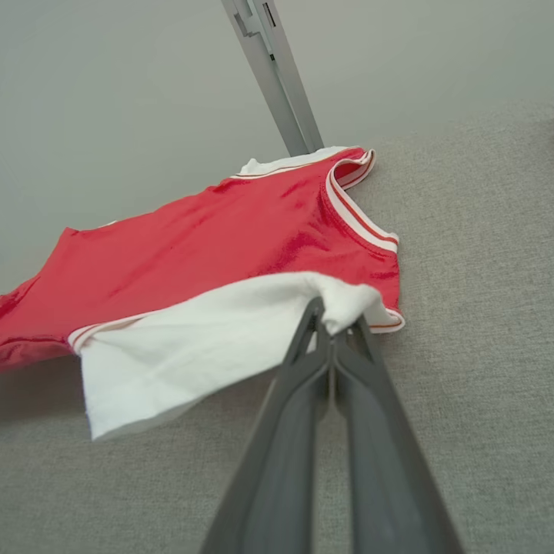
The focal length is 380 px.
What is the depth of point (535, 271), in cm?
22.1
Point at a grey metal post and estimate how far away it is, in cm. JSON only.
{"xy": [272, 72], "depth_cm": 67.0}
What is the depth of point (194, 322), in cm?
13.5
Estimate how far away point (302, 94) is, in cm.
68.6
